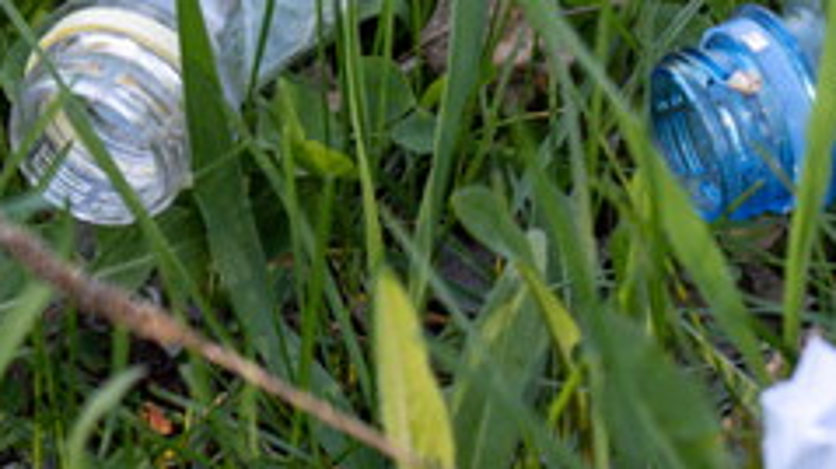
the bottle cap at (113, 106) z-depth: 40.9 cm.
the bottle cap at (113, 106) real width: 3.2 cm.
the blue plastic cap at (736, 117) width, estimated: 3.1 cm.
true distance the bottle cap at (113, 106) to the blue plastic cap at (736, 117): 9.4 cm.
